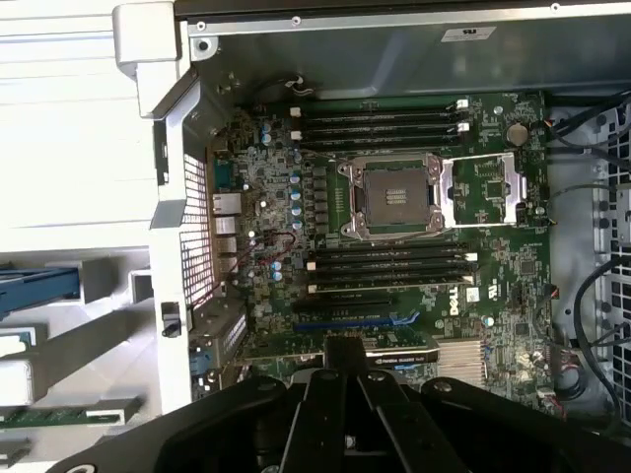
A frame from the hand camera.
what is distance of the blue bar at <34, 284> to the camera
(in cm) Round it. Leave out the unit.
29
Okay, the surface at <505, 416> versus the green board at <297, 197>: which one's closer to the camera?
surface at <505, 416>
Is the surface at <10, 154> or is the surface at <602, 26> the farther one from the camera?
surface at <10, 154>
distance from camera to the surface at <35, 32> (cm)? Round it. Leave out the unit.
37
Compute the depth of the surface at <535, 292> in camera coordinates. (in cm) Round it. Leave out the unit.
36
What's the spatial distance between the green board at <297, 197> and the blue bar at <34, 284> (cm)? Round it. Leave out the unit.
21
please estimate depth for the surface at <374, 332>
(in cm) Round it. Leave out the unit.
33
